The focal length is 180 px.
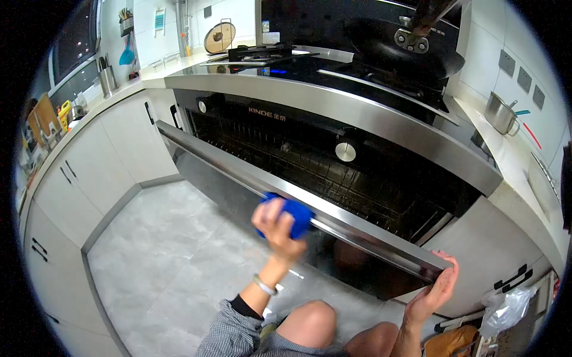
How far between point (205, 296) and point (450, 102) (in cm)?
133.4

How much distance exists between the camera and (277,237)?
0.31 meters

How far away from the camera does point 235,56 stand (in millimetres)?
448

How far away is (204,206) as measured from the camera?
1.01 m

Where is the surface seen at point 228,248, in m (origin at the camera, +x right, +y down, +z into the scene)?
(-0.359, 0.321, 0.891)

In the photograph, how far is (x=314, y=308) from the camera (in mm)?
409

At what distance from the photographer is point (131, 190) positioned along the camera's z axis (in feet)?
3.39

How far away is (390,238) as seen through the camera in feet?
0.79

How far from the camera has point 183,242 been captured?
818mm

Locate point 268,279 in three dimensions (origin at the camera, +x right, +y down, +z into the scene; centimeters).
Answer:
(-5.6, 18.8, 34.1)

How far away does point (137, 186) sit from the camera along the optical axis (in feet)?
3.41

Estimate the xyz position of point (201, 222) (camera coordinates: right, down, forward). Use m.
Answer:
(-0.542, 0.198, 0.940)

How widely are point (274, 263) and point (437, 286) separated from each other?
1.004ft

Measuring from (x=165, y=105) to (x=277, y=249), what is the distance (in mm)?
896

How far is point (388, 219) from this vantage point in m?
0.53

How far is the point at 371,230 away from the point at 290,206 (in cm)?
13.4
